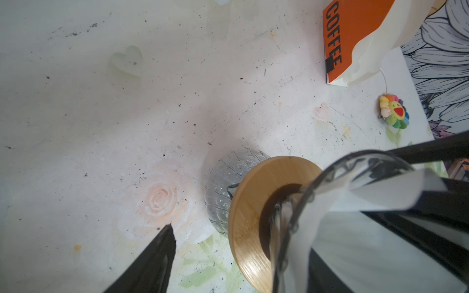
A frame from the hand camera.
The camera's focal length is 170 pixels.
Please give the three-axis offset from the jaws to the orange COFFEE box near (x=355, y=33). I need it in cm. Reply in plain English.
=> 19 centimetres right, 11 centimetres up and 21 centimetres forward from the fingertips.
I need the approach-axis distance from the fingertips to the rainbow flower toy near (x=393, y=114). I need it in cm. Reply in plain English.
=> Approximately 24 centimetres.
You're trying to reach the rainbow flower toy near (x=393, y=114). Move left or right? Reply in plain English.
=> Right, judging by the image.
